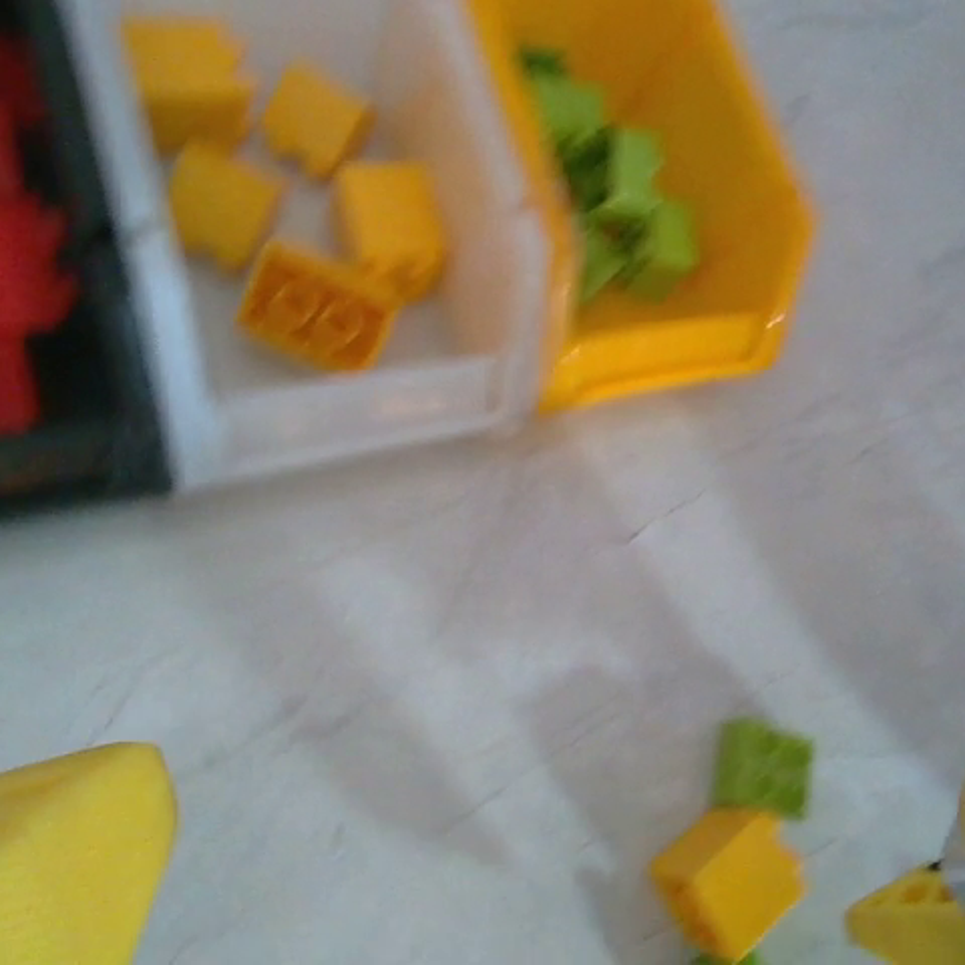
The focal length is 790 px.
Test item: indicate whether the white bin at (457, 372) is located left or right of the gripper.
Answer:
Left.
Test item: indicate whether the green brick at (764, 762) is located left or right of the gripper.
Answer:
Right.
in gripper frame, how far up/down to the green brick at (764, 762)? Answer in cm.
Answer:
15.3cm down.
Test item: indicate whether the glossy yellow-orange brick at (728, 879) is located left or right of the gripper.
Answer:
Right.
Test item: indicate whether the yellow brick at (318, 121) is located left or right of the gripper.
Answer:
Left.
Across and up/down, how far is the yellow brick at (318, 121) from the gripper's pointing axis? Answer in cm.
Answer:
9.1cm to the left, 6.6cm up.
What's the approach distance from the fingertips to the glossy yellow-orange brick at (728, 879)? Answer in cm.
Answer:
11.3cm.
